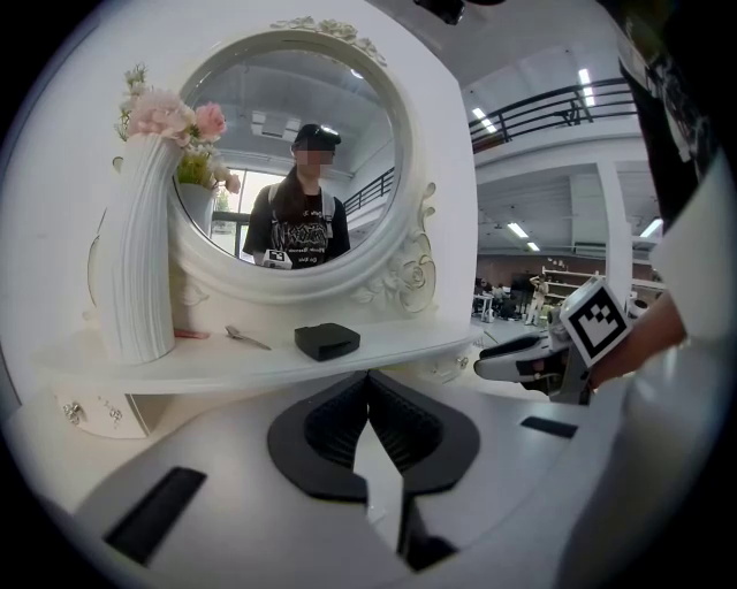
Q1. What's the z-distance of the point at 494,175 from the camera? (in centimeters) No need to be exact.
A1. Approximately 186 centimeters.

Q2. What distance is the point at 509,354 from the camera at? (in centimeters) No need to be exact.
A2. Approximately 17 centimeters.

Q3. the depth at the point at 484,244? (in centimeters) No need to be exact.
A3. Approximately 381 centimeters.

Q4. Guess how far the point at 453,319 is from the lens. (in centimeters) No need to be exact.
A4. Approximately 51 centimeters.

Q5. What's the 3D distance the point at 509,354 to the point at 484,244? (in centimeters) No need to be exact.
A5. Approximately 474 centimeters.

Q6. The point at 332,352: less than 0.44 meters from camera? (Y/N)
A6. Y.

